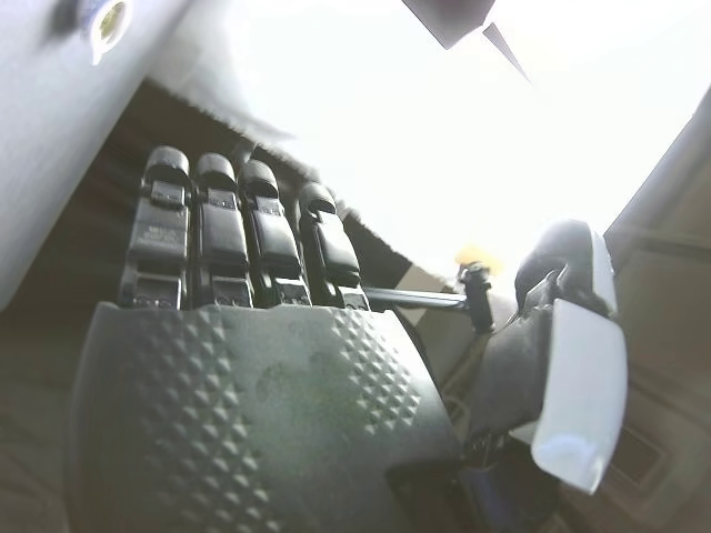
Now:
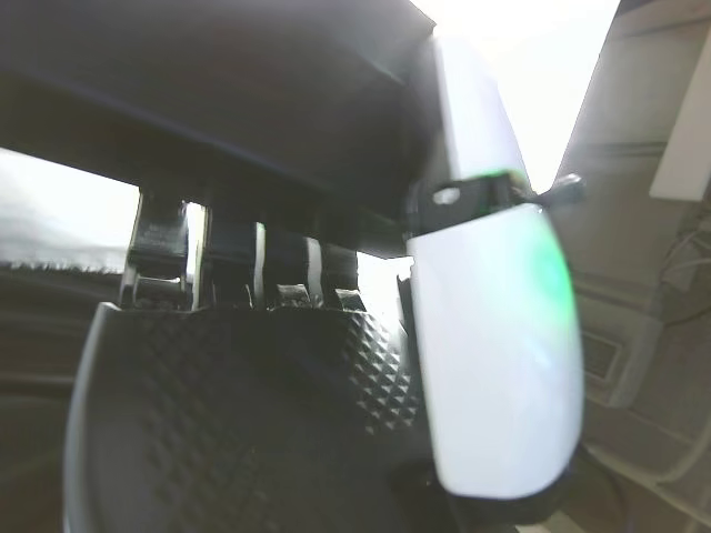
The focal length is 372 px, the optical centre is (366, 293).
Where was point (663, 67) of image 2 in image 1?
out of view
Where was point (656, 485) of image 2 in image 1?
out of view
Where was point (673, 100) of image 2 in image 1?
out of view
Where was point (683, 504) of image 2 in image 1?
out of view
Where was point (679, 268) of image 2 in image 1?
out of view
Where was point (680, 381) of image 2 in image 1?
out of view
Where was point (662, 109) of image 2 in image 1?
out of view
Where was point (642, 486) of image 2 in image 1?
out of view
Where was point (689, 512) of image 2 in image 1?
out of view
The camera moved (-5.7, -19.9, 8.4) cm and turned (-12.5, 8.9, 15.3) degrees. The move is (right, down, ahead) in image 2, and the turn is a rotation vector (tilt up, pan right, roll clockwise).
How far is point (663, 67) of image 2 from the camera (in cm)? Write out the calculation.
In image 1: out of view, so can't triangulate
Depth ~ 155.8 cm
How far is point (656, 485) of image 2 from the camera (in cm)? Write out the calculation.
In image 1: out of view, so can't triangulate
Depth ~ 175.8 cm
